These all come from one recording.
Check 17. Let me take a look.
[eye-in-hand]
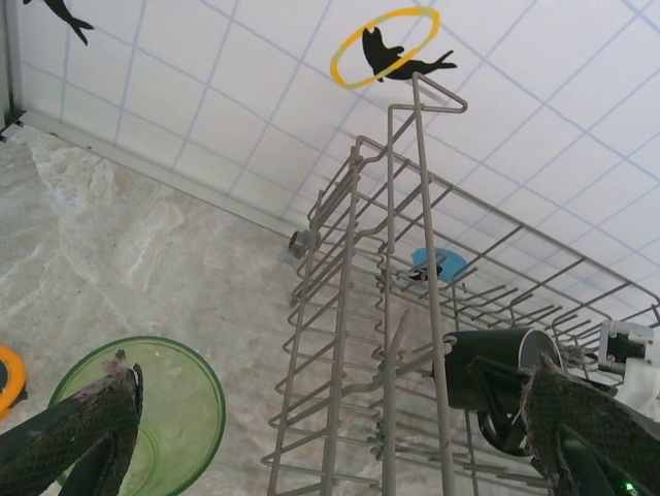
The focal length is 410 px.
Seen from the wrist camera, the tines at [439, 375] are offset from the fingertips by 48 millimeters right.
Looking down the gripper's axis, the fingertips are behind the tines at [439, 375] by 64 millimeters.
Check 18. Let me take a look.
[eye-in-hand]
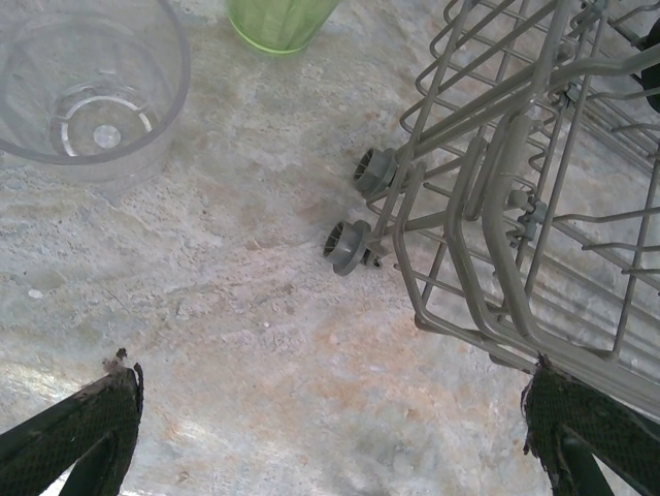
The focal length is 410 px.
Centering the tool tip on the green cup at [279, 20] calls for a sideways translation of 30 millimeters left.
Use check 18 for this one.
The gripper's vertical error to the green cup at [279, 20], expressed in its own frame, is 83 millimeters up.
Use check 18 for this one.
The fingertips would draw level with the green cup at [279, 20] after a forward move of 186 millimeters.
